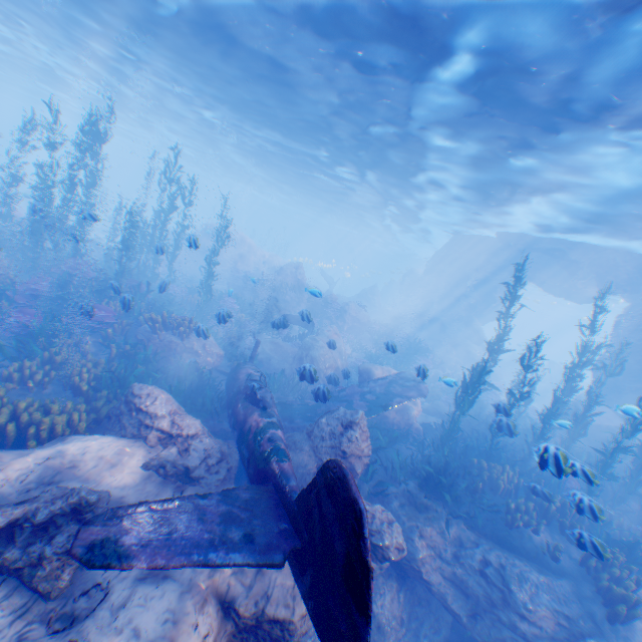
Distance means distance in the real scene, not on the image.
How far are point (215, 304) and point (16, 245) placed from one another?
10623 millimetres

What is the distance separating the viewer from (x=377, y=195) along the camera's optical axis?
95.6 ft

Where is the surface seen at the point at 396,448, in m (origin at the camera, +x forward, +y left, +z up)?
(10.91, -2.57, -4.35)

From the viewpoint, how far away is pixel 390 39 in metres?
10.0

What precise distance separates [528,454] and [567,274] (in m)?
17.4

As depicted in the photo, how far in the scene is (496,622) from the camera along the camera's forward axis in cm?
748

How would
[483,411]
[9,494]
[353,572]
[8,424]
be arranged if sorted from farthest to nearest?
[483,411] → [8,424] → [9,494] → [353,572]

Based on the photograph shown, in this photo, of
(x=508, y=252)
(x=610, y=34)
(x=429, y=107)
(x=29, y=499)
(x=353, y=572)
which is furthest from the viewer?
(x=508, y=252)

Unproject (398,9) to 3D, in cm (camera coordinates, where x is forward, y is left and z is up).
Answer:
(885, -214, 859)

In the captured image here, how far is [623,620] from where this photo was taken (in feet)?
23.5

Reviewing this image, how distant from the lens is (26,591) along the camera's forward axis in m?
4.03

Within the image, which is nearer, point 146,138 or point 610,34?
point 610,34

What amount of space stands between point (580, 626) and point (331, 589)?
26.7 ft

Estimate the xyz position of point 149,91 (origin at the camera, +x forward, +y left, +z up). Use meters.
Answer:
(23.55, 12.55, 16.81)

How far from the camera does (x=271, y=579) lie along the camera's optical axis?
16.3ft

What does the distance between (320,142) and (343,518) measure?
2265 centimetres

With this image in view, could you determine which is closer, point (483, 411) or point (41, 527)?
point (41, 527)

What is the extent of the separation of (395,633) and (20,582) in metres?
7.93

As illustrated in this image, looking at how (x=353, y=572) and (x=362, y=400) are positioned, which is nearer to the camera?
(x=353, y=572)

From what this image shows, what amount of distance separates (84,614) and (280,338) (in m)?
17.4

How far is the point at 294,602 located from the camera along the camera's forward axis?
4.84m

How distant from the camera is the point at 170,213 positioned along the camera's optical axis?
18.5 metres

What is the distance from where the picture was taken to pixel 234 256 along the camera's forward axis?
31.2m
